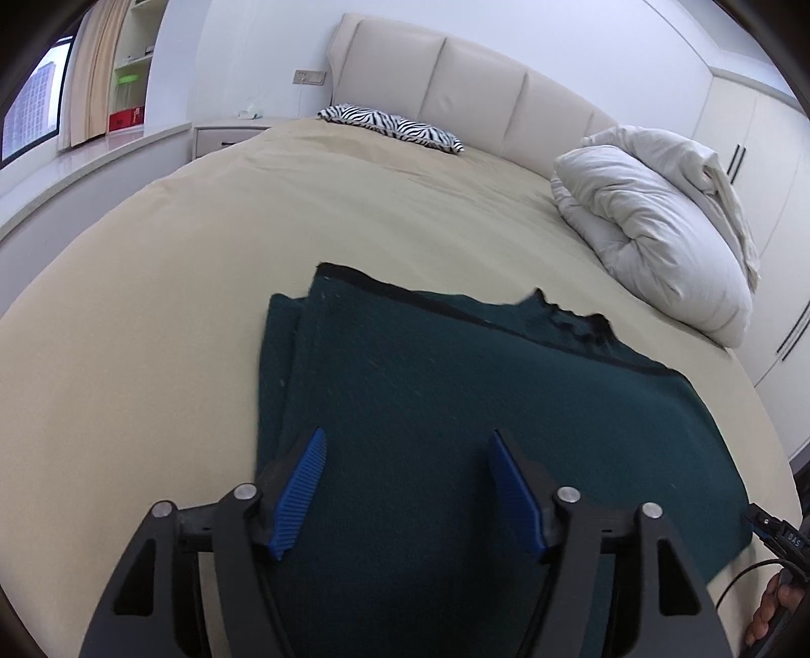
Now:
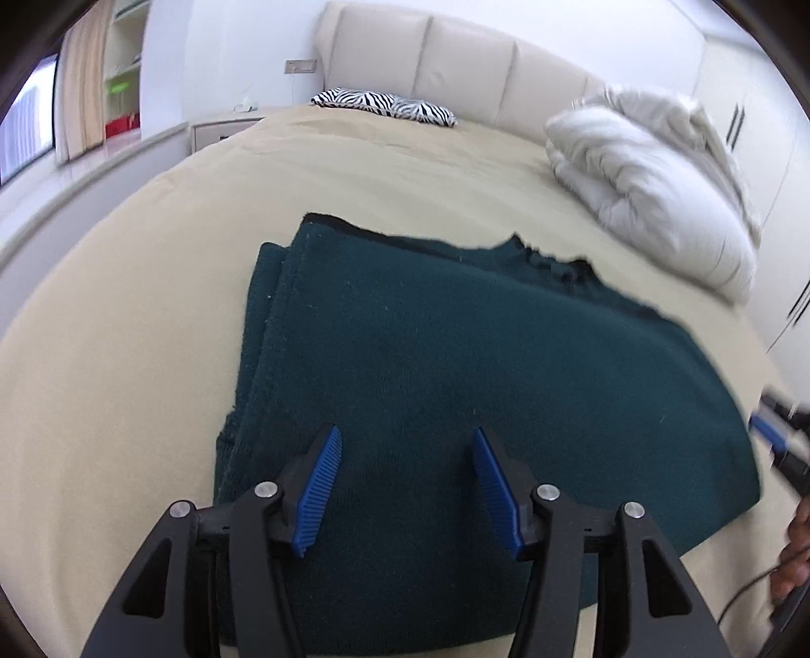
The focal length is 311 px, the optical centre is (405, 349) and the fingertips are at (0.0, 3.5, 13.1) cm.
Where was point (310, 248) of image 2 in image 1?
[326, 312]
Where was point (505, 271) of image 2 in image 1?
[530, 332]
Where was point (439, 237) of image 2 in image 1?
[461, 289]
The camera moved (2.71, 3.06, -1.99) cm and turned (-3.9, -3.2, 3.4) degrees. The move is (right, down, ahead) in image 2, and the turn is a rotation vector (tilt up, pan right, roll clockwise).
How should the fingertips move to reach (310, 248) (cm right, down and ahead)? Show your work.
Match in image 1: (326, 312)
Lens distortion: too large to triangulate
Depth by eye ≈ 19.2 cm
Right of the camera ≈ -6.4 cm
Down from the camera ≈ -6.7 cm
Offset = (right, down, depth) − fingertips = (-6.4, -6.7, 19.2) − (0.0, 3.5, 13.1) = (-6.4, -10.2, 6.1) cm
Between the fingers? no
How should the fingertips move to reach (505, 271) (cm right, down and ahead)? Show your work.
Match in image 1: (530, 332)
Lens distortion: small
With the camera's turn undone = (530, 332) rotated by (3.9, 3.2, -3.4) degrees = (550, 302)
Shift in x = 550 − 505 = 45 px
Pixels from centre = 550 − 405 = 145 px
Depth = (focal length × move right − pixels from centre × move ahead) ÷ shift = (311 × 2.71 − 145 × (-1.99)) ÷ 45 = (842.81 − (-288.55)) ÷ 45 = 1131.36 ÷ 45 = 25.1 cm
Right of the camera ≈ 8.6 cm
Down from the camera ≈ -6.7 cm
Offset = (right, down, depth) − fingertips = (8.6, -6.7, 25.1) − (0.0, 3.5, 13.1) = (8.6, -10.2, 12.0) cm
Between the fingers? no
